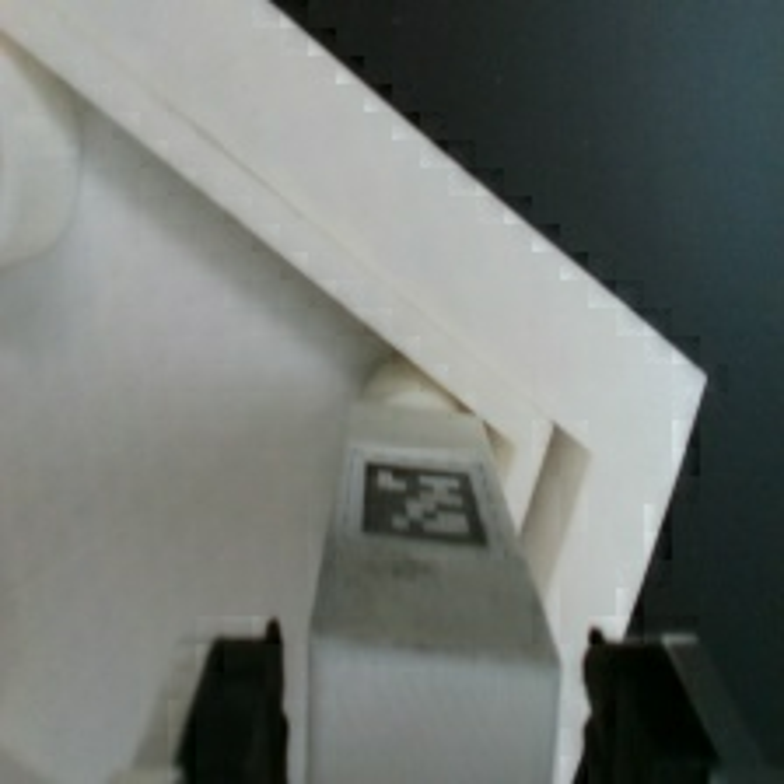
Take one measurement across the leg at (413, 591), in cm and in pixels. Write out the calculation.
Actual span: about 2.7 cm
Endpoints: (320, 591), (533, 591)
Span in the image = 533 - 320 = 213 px
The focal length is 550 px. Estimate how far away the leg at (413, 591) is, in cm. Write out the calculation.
Depth = focal length * actual span / span in the image = 550 * 2.7 / 213 = 7.0 cm
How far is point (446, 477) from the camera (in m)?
0.093
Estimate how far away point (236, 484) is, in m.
0.159
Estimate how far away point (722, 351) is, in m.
0.154
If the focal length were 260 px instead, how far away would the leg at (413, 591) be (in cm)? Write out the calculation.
Depth = focal length * actual span / span in the image = 260 * 2.7 / 213 = 3.3 cm
